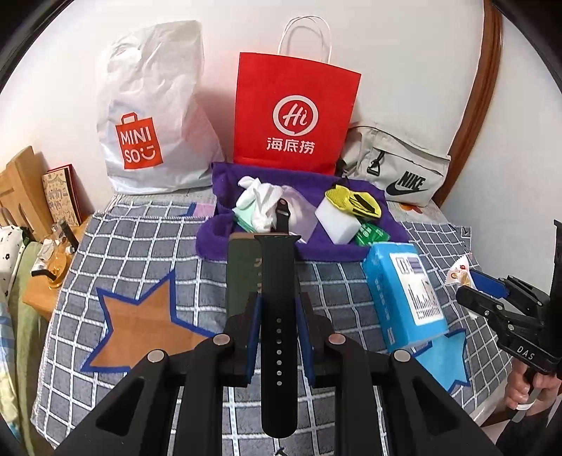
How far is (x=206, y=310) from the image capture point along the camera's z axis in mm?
249

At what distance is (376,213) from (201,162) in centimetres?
33.3

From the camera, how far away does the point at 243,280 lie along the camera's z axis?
0.724 feet

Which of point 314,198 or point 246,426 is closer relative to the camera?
point 246,426

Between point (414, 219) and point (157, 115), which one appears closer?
point (157, 115)

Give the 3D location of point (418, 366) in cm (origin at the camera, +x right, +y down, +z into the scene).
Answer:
(5.2, 4.5, 5.7)

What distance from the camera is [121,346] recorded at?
0.190m

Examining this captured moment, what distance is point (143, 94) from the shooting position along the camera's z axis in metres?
0.215

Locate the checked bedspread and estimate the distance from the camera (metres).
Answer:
(141,246), 0.296 metres

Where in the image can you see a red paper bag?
(295,112)

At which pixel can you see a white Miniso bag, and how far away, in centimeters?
(151, 116), 24.2 centimeters

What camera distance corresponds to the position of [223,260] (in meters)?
0.306

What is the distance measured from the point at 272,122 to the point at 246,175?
120 millimetres

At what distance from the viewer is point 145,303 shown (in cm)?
23.7

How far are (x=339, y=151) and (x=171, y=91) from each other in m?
0.348

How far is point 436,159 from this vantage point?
441mm

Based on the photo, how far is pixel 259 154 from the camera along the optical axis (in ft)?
1.369

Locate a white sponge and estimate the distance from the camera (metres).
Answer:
(335, 218), 0.347 metres

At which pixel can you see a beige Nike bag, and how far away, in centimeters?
[397,168], 43.4 centimeters

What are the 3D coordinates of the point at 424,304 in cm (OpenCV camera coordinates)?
(19.7, 8.2, 23.3)

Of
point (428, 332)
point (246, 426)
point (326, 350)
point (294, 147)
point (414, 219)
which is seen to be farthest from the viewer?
point (414, 219)

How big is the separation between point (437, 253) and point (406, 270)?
22.8 cm

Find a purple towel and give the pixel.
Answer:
[316,242]
